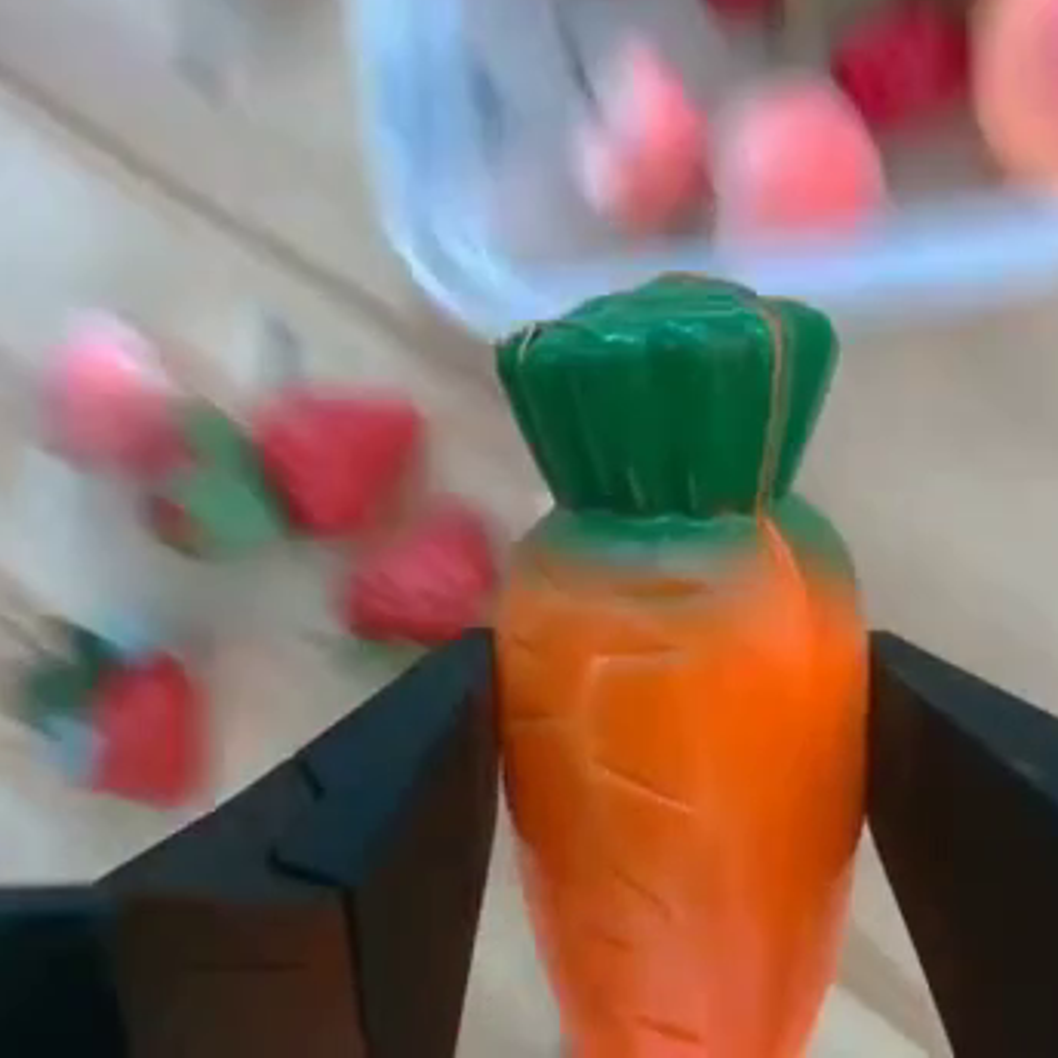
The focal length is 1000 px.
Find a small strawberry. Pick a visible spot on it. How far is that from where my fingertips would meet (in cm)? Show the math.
Where the fingertips would meet: pixel (702, 677), depth ≈ 10.9 cm
Small strawberry: pixel (899, 63), depth ≈ 19.5 cm
Ahead = object depth − fingertip depth = 19.5 − 10.9 = 8.6 cm
Right of the fingertips ≈ 4.7 cm
Down from the fingertips ≈ -10.5 cm
Total distance = √(ahead² + right² + down²) = √(8.6² + 4.7² + (-10.5)²) = 14.4 cm
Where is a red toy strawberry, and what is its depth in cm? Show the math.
Pixel: (419, 582)
Edges: (361, 634), (491, 537)
Apparent size = √((491 − 361)² + (634 − 537)²) = 162 px
Physical size ≈ 3.2 cm
Depth = focal length × physical size ÷ apparent size = 1000 × 3.2 ÷ 162 = 19.8 cm
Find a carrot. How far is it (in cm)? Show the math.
Pixel: (681, 607)
Edges: (499, 667), (865, 667)
Apparent size = 865 − 499 = 366 px
Physical size ≈ 3.5 cm
Depth = focal length × physical size ÷ apparent size = 1000 × 3.5 ÷ 366 = 9.6 cm
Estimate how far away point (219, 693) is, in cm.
22.6
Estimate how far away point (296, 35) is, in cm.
22.9
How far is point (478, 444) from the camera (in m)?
0.216
